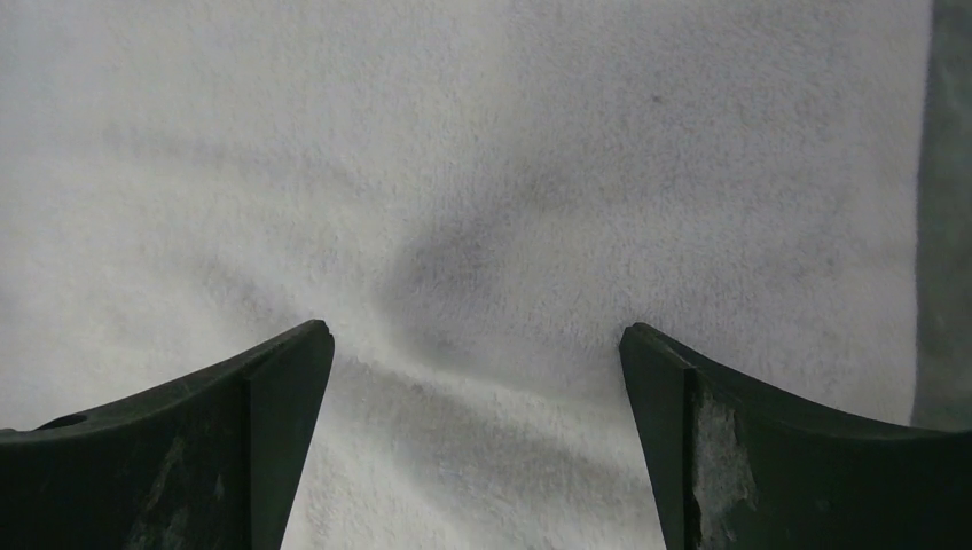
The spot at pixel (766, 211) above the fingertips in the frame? Yes.
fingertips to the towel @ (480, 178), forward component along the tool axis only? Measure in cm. Close to 4.6 centimetres.
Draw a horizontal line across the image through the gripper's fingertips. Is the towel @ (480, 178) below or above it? In the image, the towel @ (480, 178) is above the gripper's fingertips.
